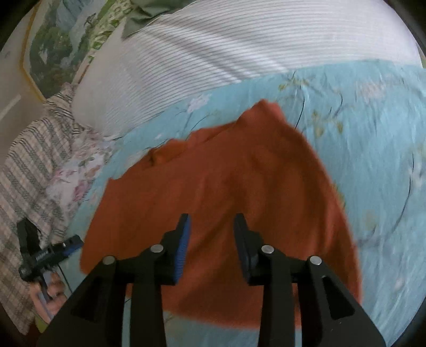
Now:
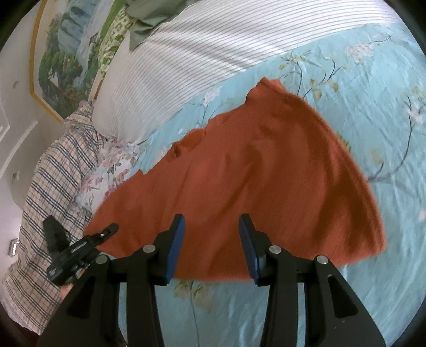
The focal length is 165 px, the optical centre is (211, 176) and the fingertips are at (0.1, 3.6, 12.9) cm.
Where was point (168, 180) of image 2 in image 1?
[141, 191]
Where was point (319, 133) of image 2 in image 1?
[315, 177]
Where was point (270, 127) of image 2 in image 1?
[260, 158]
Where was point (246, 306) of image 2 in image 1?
[219, 346]
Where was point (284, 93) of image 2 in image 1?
[282, 122]
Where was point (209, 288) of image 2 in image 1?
[182, 322]
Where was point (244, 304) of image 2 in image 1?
[217, 344]
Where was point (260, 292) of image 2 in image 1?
[234, 336]
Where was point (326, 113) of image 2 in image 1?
[325, 155]
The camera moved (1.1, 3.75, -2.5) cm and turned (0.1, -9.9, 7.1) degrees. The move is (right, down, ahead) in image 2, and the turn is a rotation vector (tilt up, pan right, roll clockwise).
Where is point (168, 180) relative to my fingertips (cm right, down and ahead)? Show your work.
In image 1: (141, 191)
Lens distortion: too large to triangulate
Estimated depth ~ 32.2 cm
Right of the camera = (x - centre x) * depth / focal length = (168 - 211) * 32.2 / 165 = -8.4 cm
Down from the camera = (y - centre y) * depth / focal length = (180 - 176) * 32.2 / 165 = 0.8 cm
Offset = (right, down, depth) - fingertips = (-8.4, 0.8, 32.2) - (0.1, 3.6, 12.9) = (-8.5, -2.8, 19.3) cm
If I closed now, would that point be between the fingertips? no
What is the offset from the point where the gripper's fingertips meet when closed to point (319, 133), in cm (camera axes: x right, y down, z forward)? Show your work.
In image 1: (315, 177)
Lens distortion: significant, but it mostly cancels in the depth
With the camera's turn undone = (315, 177) rotated by (-0.1, 9.9, -7.1) degrees = (359, 161)
Shift in x = 359 - 319 = 40 px
Pixels from centre = 359 - 211 = 148 px
Depth = (focal length * move right - pixels from centre * move ahead) / shift = (165 * 1.1 - 148 * (-2.5)) / 40 = (181.5 - (-370)) / 40 = 551.5 / 40 = 13.8 cm
Right of the camera ~ 11.2 cm
Down from the camera ~ -4.5 cm
Offset = (right, down, depth) - fingertips = (11.2, -4.5, 13.8) - (0.1, 3.6, 12.9) = (11.1, -8.1, 0.9) cm
If I closed now, would that point be between the fingertips? no
